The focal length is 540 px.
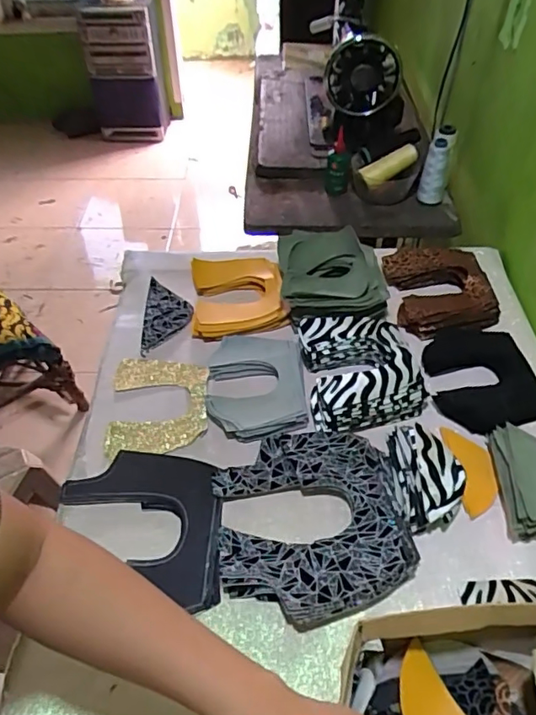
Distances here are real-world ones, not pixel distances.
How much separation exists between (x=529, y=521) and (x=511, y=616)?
14.8 centimetres

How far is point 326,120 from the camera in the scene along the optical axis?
3.752 feet

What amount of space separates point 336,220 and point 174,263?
296 millimetres

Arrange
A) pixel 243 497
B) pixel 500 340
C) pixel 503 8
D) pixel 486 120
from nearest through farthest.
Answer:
pixel 243 497 → pixel 500 340 → pixel 503 8 → pixel 486 120

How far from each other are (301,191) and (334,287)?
1.178 ft

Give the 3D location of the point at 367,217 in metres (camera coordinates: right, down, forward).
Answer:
(0.176, -0.249, 0.967)

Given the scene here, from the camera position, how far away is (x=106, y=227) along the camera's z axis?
7.284 feet

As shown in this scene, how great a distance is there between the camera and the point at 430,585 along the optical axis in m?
0.538

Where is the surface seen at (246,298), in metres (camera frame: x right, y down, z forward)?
(-0.032, -0.090, 0.823)

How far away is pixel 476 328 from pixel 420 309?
8.1 centimetres

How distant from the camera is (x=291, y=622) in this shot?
509 mm

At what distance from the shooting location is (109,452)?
0.643 m

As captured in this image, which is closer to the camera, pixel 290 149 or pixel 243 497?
pixel 243 497

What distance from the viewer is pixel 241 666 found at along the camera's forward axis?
0.351 m

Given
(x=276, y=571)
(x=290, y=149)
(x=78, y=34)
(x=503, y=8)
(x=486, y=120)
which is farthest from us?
(x=78, y=34)

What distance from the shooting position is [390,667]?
457mm

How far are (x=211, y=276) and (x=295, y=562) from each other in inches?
18.20

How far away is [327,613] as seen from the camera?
49.7 centimetres

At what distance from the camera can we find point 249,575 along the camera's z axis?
0.521 metres

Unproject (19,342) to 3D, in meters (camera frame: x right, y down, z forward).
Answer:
(-0.592, -0.035, 1.300)

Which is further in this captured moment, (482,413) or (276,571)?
(482,413)

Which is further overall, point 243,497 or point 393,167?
point 393,167

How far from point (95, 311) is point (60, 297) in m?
0.163
